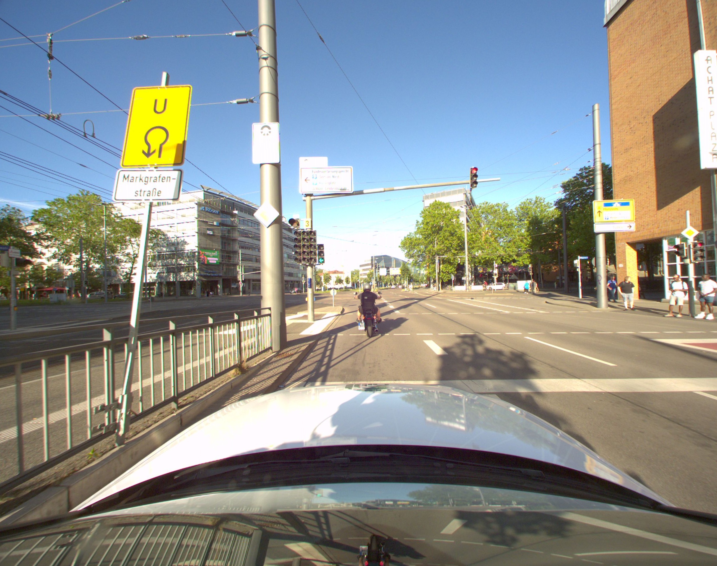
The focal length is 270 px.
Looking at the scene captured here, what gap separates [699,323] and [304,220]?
1521 cm

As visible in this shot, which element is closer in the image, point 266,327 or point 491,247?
point 266,327

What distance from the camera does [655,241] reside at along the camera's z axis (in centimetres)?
1821

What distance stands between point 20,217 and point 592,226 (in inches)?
2531

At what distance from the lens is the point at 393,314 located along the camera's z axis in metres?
13.4

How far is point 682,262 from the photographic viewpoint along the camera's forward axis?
49.3ft

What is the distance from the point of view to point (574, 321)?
10526mm

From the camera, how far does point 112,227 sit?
48.0 meters

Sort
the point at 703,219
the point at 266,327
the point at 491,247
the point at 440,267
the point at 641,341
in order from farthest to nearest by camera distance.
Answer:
the point at 440,267 > the point at 491,247 > the point at 703,219 > the point at 641,341 > the point at 266,327

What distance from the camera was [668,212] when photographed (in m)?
15.5

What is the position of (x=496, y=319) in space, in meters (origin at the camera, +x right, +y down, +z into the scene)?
(5.68, 1.60, 11.42)

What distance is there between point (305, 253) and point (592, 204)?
53.4 feet

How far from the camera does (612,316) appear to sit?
39.1ft

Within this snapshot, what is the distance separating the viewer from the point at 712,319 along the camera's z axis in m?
10.4

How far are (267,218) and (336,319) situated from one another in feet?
21.5

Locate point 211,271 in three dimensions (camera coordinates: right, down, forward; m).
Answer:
(-35.76, -2.30, 63.09)

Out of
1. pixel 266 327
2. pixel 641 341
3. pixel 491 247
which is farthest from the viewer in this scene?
pixel 491 247

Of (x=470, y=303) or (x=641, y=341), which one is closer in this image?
(x=641, y=341)

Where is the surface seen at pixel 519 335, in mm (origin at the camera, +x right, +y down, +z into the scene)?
(4555, 1560, 7813)

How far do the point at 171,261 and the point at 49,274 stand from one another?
34.2m

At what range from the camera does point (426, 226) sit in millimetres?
57739

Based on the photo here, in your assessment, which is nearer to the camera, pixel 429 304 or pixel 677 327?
pixel 677 327

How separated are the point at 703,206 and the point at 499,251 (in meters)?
43.3
